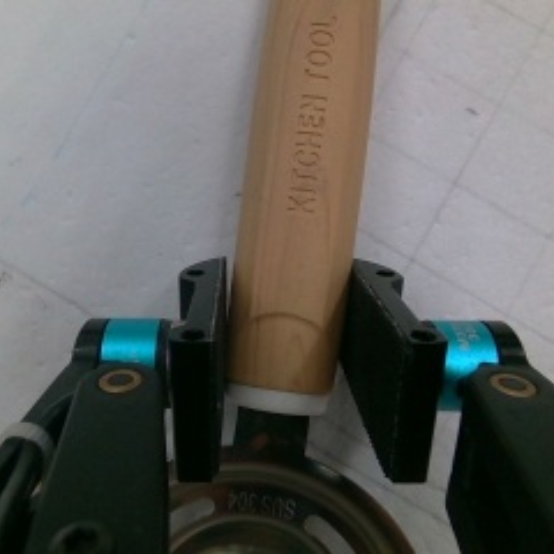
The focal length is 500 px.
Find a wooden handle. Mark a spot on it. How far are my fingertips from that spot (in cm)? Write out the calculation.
Where the fingertips would meet: pixel (280, 310), depth ≈ 11.4 cm
Wooden handle: pixel (310, 121), depth ≈ 8.7 cm
Forward = object depth - fingertip depth = 8.7 - 11.4 = -2.7 cm
Right of the fingertips ≈ 0.3 cm
Down from the fingertips ≈ -3.5 cm
Straight-line distance = √(forward² + right² + down²) = √((-2.7)² + 0.3² + (-3.5)²) = 4.4 cm
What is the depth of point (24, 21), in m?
0.115
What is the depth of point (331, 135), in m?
0.087
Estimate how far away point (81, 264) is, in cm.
11.1
